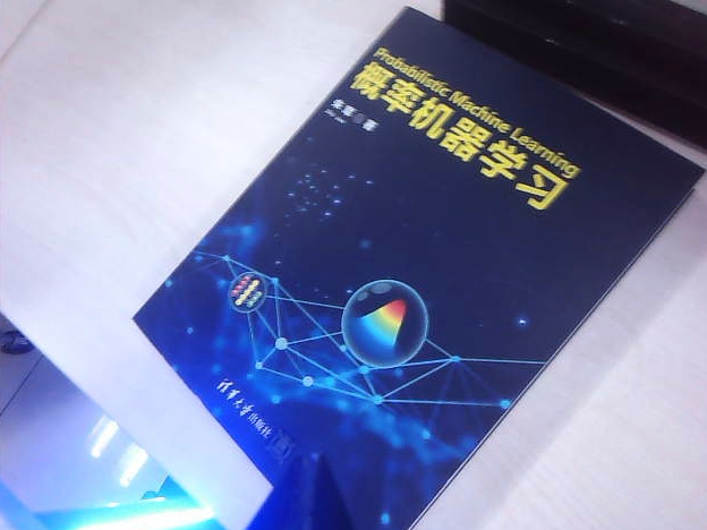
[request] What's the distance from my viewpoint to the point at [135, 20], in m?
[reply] 0.404 m
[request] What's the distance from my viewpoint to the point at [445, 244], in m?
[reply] 0.278 m
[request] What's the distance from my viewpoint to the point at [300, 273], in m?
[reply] 0.296 m
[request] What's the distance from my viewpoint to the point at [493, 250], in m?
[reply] 0.271 m
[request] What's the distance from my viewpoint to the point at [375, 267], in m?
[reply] 0.285 m
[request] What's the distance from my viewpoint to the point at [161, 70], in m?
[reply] 0.384 m
